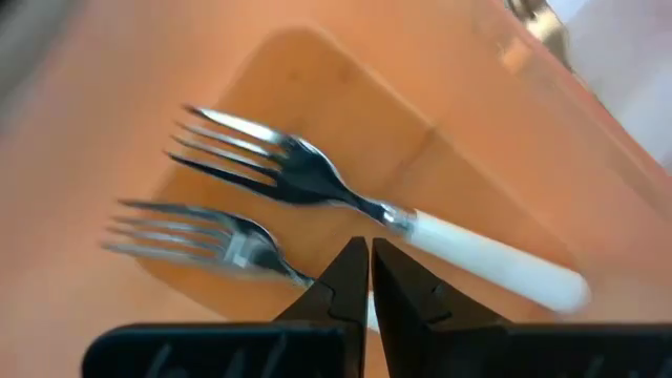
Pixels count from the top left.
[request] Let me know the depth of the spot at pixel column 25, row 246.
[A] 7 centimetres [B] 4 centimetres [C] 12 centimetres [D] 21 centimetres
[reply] [C]
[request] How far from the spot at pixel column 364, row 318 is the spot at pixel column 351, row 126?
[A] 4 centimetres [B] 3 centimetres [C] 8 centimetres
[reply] [C]
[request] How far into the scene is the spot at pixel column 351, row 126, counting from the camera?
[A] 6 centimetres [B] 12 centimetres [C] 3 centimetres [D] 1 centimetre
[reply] [B]
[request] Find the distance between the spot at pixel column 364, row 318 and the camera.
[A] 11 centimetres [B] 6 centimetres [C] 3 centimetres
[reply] [B]
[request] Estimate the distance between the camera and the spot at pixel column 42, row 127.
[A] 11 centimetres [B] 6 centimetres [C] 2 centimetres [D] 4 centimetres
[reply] [A]
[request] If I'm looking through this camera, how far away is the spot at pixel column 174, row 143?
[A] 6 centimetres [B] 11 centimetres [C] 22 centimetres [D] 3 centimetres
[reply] [B]
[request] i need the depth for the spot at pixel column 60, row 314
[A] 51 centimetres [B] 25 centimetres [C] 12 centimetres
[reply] [C]
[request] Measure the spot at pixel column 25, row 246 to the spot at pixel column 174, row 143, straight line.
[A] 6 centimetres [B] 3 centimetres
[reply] [A]
